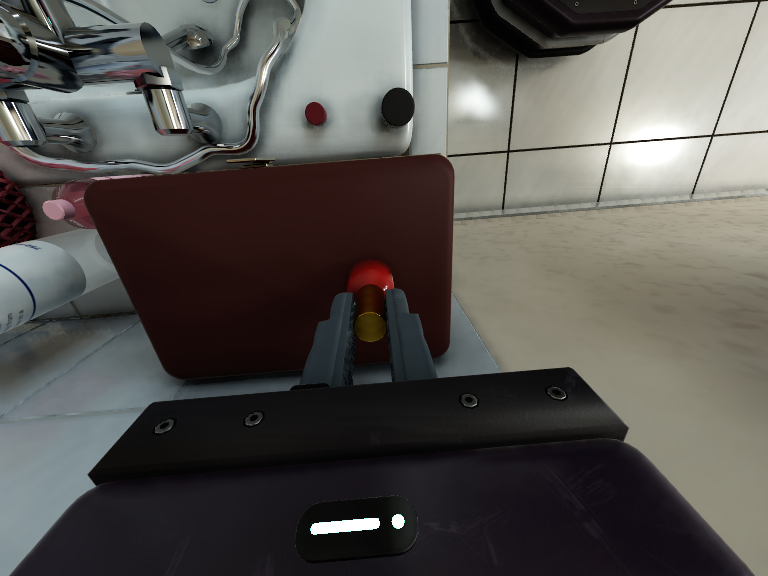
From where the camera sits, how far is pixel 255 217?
21.5 cm

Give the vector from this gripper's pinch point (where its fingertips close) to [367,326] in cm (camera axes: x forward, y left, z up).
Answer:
(-2.3, 0.0, -0.8)

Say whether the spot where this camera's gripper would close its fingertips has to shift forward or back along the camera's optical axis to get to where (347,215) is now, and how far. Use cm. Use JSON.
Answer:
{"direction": "forward", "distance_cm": 5.4}

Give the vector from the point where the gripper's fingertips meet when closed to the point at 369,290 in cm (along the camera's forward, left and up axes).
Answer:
(-0.3, 0.0, 0.9)

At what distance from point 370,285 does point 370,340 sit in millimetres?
36

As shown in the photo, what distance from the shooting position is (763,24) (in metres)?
0.800

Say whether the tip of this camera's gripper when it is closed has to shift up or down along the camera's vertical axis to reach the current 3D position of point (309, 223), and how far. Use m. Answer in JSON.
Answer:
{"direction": "up", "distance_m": 0.059}

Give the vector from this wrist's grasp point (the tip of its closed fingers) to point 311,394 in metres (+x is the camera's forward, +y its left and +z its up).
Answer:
(-0.090, 0.011, -0.017)

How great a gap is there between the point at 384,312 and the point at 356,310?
0.014 m

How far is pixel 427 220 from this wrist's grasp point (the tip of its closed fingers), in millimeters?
94

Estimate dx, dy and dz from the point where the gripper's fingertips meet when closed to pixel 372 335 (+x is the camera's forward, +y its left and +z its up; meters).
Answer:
(-0.020, -0.002, -0.013)

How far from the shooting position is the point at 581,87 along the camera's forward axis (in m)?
0.841

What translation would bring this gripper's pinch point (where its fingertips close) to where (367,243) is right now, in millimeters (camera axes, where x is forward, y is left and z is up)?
(63, 5, 45)

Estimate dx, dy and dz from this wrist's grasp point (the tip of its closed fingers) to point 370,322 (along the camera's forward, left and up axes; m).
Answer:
(-0.023, -0.001, -0.006)

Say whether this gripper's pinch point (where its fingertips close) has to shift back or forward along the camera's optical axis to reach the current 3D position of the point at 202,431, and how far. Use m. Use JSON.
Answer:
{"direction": "back", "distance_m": 0.098}

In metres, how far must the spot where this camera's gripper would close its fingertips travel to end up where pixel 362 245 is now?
0.078

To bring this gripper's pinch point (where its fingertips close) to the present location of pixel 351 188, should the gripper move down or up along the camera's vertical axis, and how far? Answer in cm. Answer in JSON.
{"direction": "up", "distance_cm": 8.2}

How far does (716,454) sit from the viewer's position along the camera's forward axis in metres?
0.193

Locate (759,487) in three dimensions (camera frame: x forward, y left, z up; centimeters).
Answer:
(17.3, -22.4, -11.9)

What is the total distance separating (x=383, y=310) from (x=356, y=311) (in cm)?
1.4
